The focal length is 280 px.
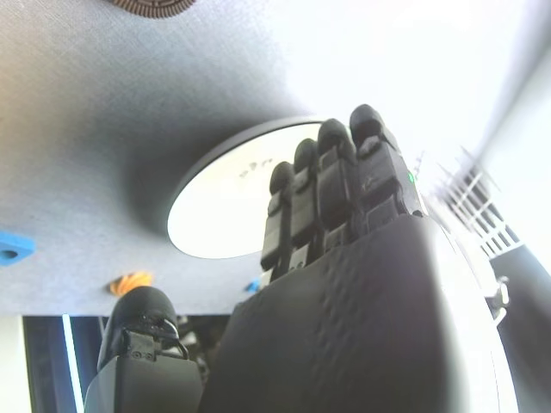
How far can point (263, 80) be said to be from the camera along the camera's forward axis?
17.8 centimetres

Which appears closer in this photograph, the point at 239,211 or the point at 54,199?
the point at 54,199

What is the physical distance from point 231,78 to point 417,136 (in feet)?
0.859

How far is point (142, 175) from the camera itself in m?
0.194

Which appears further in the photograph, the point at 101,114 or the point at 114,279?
the point at 114,279

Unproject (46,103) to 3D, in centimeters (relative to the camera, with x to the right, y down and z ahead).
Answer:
(-11.6, -5.4, 12.9)

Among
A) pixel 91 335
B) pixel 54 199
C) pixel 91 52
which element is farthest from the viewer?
pixel 91 335

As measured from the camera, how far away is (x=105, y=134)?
0.515 feet

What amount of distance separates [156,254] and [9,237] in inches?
4.83

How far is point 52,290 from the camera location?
0.256m

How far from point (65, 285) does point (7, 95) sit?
20.1 centimetres

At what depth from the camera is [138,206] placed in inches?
8.57

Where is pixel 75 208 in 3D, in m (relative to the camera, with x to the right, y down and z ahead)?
(-0.148, -0.008, 0.190)

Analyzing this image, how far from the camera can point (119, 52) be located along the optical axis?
12.8cm

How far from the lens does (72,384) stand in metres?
0.467

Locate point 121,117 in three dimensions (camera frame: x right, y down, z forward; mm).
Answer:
(-94, -56, 154)

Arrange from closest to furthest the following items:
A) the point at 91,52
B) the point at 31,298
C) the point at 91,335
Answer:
the point at 91,52 → the point at 31,298 → the point at 91,335

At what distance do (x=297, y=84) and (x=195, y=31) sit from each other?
7.6 centimetres

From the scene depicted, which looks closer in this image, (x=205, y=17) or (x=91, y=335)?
(x=205, y=17)

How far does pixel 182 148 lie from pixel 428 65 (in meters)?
0.220

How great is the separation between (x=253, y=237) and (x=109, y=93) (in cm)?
19.1

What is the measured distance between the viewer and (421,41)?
0.219m

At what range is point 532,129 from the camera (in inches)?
15.93
